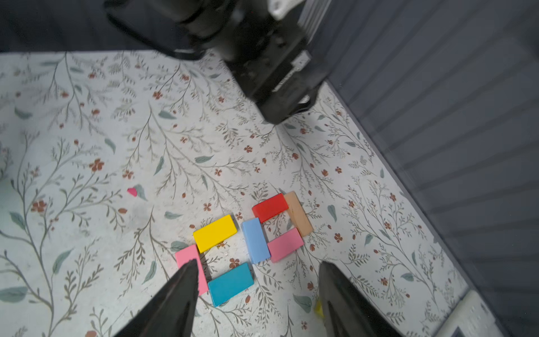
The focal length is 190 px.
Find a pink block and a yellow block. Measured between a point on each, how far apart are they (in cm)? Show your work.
Pink block: at (283, 246), depth ~ 30.8 cm
Yellow block: at (214, 233), depth ~ 28.7 cm
Offset across the image ~ 11.1 cm
Depth offset = 30.8 - 28.7 = 2.1 cm
Total distance = sqrt(offset across the image**2 + depth offset**2) = sqrt(11.1**2 + 2.1**2) = 11.3 cm
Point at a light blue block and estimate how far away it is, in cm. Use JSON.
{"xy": [233, 282], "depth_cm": 26.6}
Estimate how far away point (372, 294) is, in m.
0.33
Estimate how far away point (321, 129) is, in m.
0.48
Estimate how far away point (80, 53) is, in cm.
36.6
